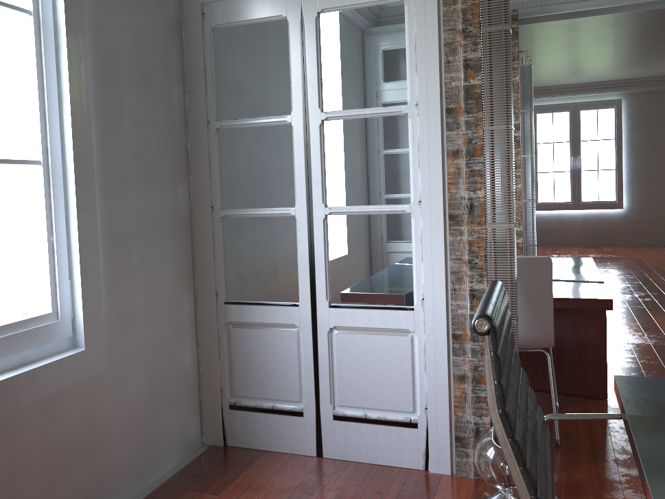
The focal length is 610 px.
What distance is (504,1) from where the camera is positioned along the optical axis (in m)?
2.38

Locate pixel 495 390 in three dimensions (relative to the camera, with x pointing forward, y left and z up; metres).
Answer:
(1.13, -0.30, -0.26)

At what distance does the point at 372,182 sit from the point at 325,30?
2.37 ft

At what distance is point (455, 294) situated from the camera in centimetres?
259

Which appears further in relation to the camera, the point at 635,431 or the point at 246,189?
the point at 246,189

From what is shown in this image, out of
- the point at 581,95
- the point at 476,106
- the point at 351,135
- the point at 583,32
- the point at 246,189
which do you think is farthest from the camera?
the point at 581,95

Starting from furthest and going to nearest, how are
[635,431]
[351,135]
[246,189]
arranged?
1. [246,189]
2. [351,135]
3. [635,431]

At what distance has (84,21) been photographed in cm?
231

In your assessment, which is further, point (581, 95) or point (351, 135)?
point (581, 95)

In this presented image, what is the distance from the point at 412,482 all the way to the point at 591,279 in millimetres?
1800

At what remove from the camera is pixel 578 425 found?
317 centimetres

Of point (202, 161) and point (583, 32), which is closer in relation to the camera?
point (202, 161)

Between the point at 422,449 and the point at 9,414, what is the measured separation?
1.67m

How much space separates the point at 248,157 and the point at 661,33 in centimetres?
667

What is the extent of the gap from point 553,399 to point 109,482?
6.63 ft

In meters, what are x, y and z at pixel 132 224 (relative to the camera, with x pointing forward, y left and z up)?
(2.60, 0.86, 0.11)

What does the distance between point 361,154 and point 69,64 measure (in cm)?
124

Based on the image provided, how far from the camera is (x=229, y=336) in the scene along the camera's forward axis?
304cm

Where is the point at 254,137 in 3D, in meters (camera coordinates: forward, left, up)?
(2.87, 0.37, 0.53)

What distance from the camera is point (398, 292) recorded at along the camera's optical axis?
8.92ft

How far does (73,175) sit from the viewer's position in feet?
7.59

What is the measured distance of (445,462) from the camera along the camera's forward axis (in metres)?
2.70

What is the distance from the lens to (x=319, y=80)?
2.73 meters
